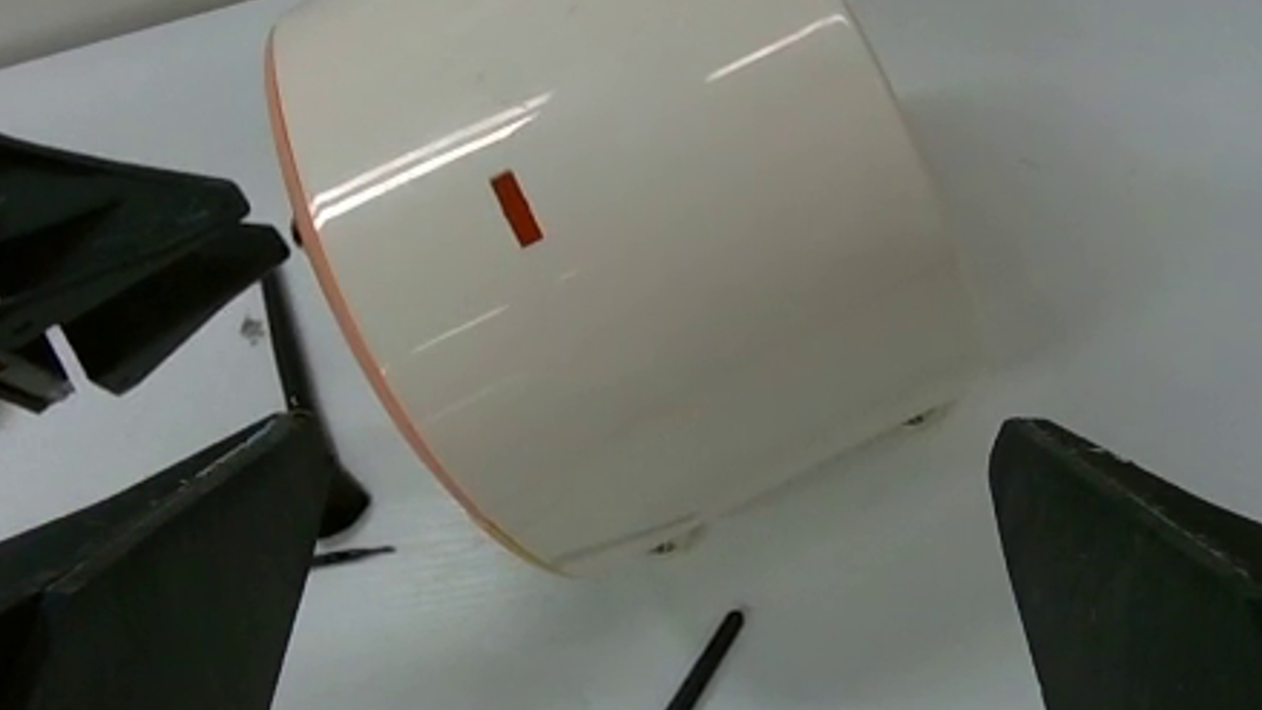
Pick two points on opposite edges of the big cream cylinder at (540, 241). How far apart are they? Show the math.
True size ≈ 16.5 cm
Edge pixels: (347, 340), (877, 70)
Size in pixels = √((877 − 347)² + (340 − 70)²) = 595 px
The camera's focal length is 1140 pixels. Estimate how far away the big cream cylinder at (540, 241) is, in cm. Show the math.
Depth = focal length × true size / size in pixels = 1140 × 16.5 / 595 = 31.6 cm
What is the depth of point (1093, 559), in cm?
11.4
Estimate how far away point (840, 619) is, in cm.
47.3
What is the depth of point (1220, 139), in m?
0.506
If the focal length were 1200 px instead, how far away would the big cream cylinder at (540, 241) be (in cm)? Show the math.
Depth = focal length × true size / size in pixels = 1200 × 16.5 / 595 = 33.3 cm
